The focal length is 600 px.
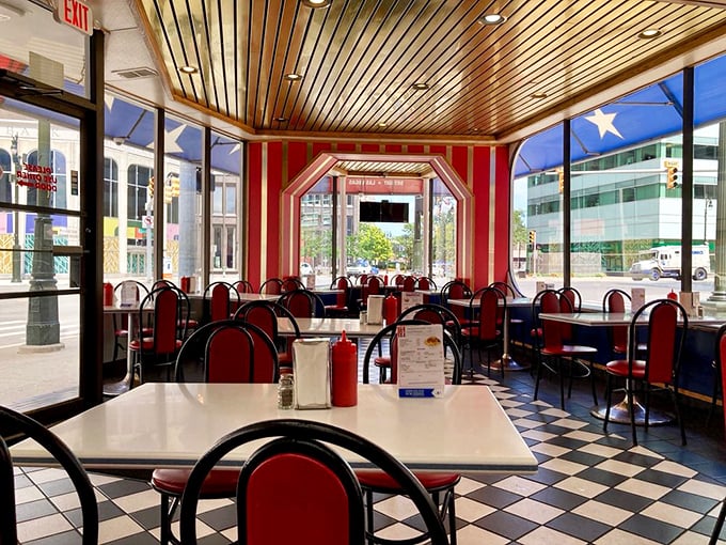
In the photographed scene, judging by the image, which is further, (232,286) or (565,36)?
(232,286)

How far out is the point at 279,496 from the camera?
1.09 meters

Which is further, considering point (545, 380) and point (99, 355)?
point (545, 380)

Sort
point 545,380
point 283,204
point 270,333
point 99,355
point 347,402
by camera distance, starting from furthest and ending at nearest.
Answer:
point 283,204 > point 545,380 > point 99,355 > point 270,333 > point 347,402

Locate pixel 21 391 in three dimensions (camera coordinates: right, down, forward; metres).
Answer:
(-2.88, 1.00, 5.03)

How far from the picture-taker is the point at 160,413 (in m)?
1.99

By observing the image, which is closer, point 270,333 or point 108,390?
point 270,333

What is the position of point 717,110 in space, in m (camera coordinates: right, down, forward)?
(3.25, -1.48, 5.46)

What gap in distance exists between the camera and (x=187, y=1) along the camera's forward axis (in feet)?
14.9

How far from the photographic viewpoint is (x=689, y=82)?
5707 millimetres

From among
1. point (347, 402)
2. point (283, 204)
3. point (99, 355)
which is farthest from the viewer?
point (283, 204)

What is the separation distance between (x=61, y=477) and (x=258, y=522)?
2991mm

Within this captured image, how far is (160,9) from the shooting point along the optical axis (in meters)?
4.65

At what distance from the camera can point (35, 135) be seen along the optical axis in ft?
14.6

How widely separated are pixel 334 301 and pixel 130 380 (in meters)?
5.50

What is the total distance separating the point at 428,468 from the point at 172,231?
6921mm

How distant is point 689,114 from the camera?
568 cm

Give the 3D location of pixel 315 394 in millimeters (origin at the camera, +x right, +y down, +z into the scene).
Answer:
(-161, 414, 2020)

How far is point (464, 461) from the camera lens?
153cm

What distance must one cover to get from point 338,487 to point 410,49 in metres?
5.13

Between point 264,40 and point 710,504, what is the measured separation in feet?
15.7

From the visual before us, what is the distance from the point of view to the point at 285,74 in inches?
249

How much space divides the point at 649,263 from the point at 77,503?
19.6 ft
